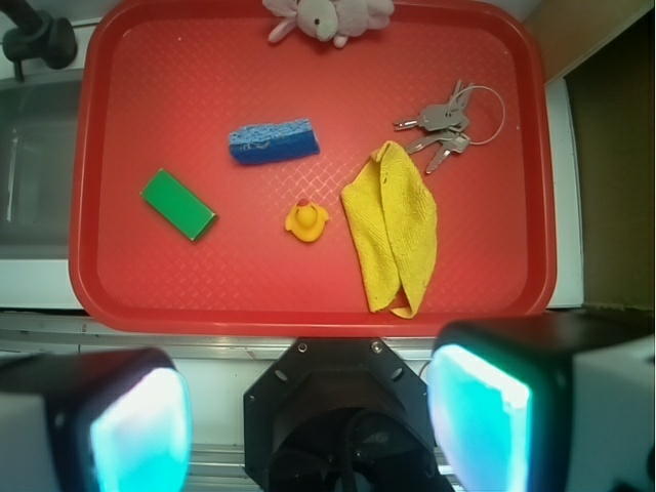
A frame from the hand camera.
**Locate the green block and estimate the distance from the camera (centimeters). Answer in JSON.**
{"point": [179, 204], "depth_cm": 28.0}

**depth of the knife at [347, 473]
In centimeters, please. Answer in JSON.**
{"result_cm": null}

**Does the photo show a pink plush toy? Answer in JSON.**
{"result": true}

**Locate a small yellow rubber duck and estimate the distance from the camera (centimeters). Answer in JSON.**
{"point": [308, 219], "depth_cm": 27.4}

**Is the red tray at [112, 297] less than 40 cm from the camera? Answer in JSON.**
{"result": true}

